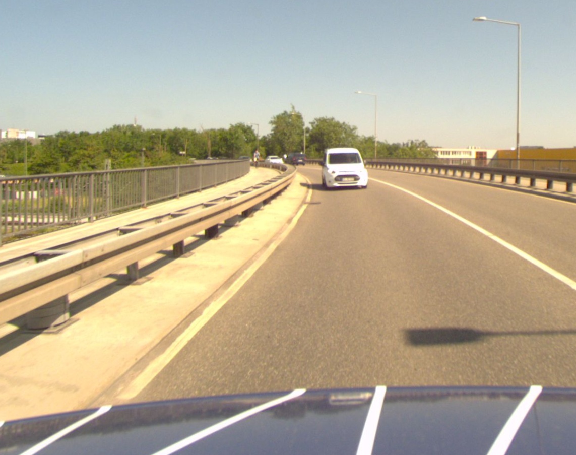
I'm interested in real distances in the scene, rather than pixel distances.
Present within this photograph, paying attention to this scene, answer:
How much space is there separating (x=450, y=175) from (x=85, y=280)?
25248 millimetres

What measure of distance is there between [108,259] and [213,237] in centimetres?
279

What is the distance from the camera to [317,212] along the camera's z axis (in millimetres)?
12893

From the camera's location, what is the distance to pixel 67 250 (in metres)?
8.24

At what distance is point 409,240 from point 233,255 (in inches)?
132

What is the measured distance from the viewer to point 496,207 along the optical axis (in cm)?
1264

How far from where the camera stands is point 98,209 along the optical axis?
10.2 metres

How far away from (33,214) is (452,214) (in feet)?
29.3

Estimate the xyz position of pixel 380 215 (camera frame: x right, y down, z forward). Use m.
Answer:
(2.48, -0.28, 12.03)

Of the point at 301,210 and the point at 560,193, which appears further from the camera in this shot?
the point at 560,193

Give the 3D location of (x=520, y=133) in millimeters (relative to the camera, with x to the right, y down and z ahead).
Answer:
(12639, -4971, 22700)

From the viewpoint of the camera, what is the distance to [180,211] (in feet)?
41.8

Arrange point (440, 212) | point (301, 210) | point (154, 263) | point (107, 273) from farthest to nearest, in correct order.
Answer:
point (301, 210) → point (440, 212) → point (154, 263) → point (107, 273)

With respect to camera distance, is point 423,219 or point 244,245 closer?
point 244,245

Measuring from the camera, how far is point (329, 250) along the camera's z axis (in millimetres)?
8041

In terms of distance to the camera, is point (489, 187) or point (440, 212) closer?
point (440, 212)

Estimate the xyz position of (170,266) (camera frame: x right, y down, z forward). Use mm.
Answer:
(-1516, 497, 6846)

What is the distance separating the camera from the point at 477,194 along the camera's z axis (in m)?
16.3

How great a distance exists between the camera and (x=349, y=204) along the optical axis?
47.6ft

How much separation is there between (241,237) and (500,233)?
5117mm

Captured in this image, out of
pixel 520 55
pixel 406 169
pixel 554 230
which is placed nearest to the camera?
pixel 554 230

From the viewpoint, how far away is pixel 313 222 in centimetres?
1116

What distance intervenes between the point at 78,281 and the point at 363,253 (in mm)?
4516
